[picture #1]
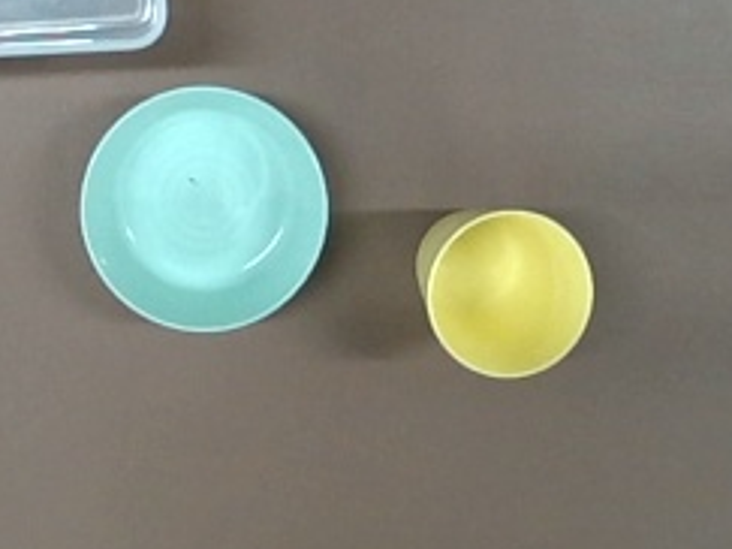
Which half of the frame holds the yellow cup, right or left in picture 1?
right
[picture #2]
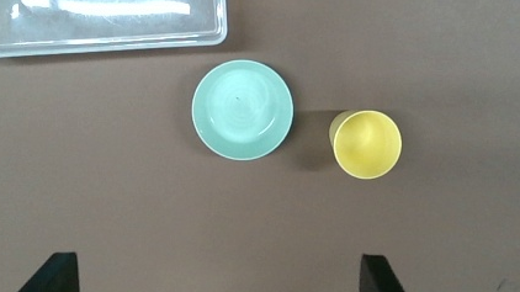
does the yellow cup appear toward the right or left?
right
